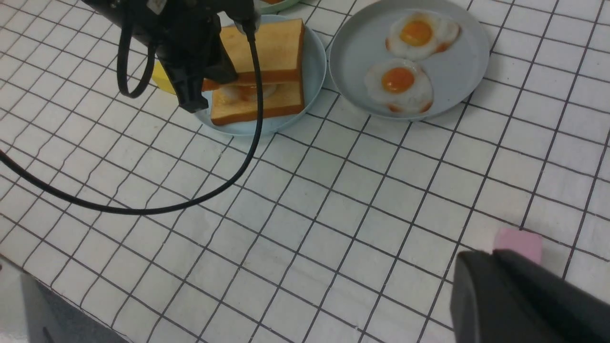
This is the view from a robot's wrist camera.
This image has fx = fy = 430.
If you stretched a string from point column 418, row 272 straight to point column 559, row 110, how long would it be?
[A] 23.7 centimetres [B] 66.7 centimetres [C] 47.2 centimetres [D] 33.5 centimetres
A
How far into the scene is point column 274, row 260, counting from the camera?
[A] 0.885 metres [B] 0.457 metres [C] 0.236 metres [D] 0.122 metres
B
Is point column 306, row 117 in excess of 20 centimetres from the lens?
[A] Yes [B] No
A
